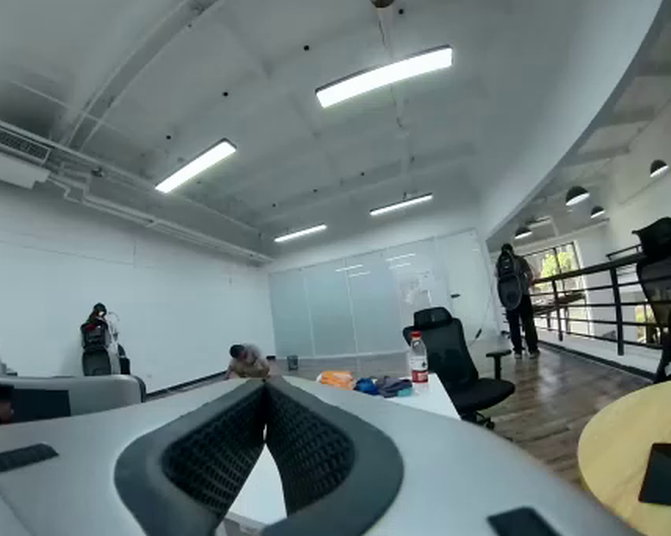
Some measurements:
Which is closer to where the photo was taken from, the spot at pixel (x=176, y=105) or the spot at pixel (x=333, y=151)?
The spot at pixel (x=176, y=105)
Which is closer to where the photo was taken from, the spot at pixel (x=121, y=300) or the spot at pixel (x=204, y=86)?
The spot at pixel (x=204, y=86)
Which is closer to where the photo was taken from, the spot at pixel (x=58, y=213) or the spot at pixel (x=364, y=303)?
The spot at pixel (x=58, y=213)
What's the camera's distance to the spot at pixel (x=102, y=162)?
177 cm
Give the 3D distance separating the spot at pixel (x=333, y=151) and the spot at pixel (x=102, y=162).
352 cm
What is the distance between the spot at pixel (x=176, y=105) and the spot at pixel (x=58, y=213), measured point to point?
224 cm
